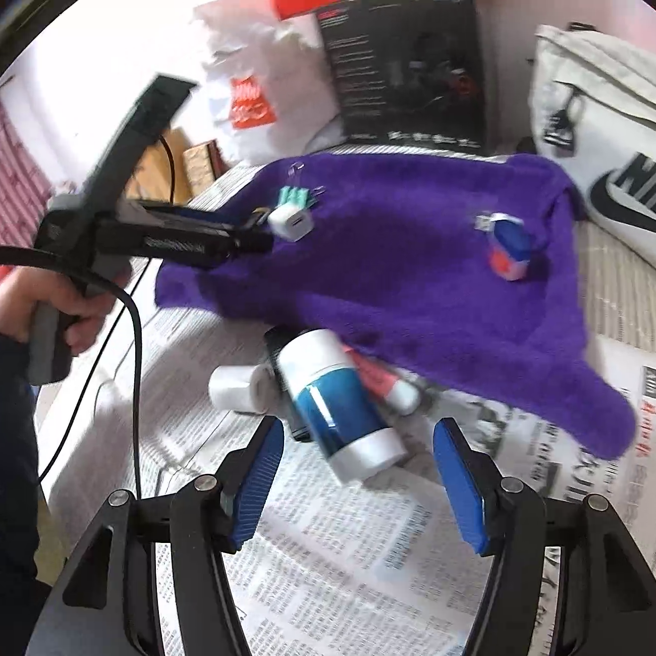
Does the width of the white roll @ x=236, y=388 exceed 60mm? (yes/no)
Answer: No
Give me the range from the camera to the white roll @ x=236, y=388. I need it in millimeters.
Answer: Close to 165mm.
